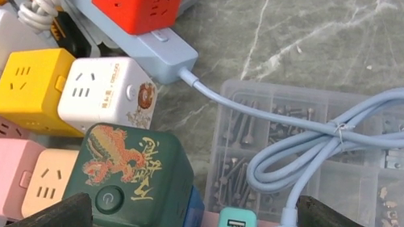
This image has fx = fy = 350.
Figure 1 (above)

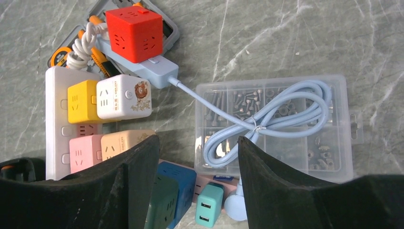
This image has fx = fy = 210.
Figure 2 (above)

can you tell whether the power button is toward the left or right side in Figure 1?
left
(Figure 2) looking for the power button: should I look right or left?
left
